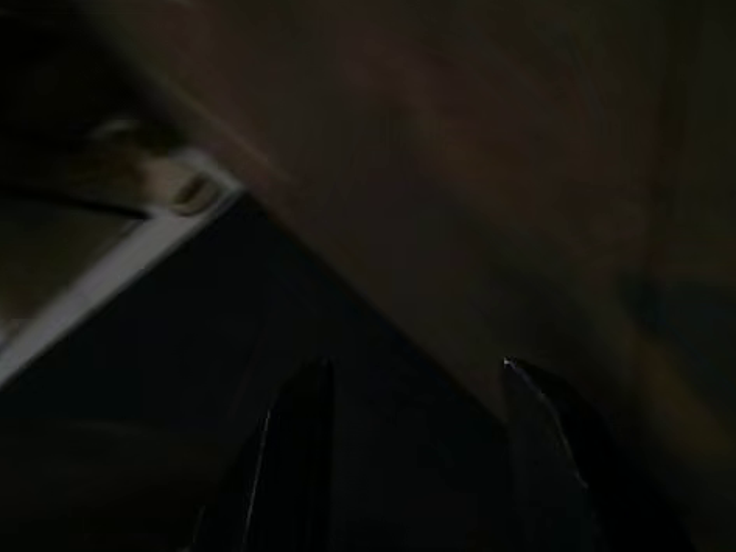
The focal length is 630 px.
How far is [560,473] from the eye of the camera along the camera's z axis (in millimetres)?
81

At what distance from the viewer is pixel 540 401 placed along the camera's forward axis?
0.307 ft

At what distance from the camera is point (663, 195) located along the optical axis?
0.637ft

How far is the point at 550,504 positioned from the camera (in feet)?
0.278

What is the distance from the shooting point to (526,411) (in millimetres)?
100
